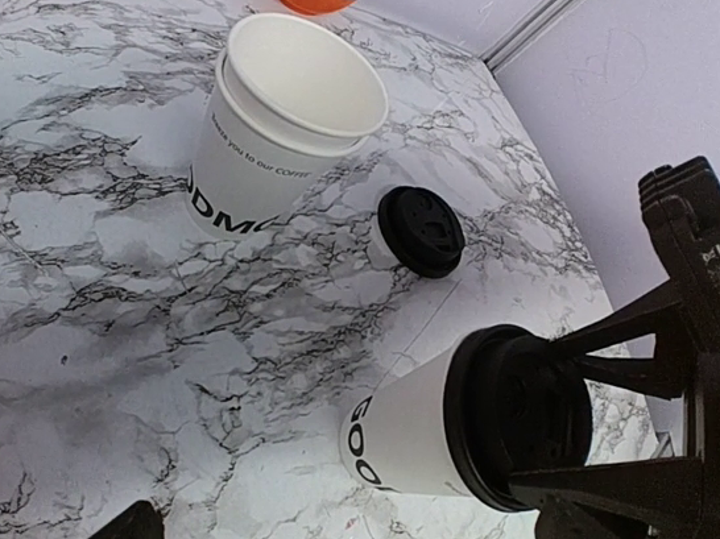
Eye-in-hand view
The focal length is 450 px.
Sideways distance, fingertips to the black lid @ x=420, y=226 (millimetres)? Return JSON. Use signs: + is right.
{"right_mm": 61}
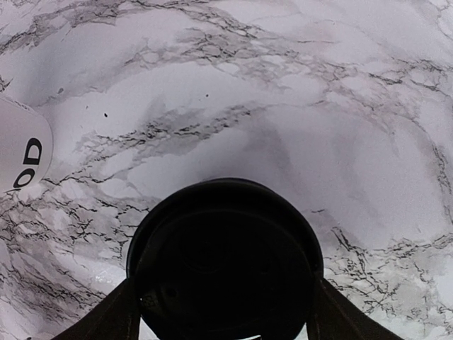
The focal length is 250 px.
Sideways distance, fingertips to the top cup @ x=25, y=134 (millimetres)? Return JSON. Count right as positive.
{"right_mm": -127}
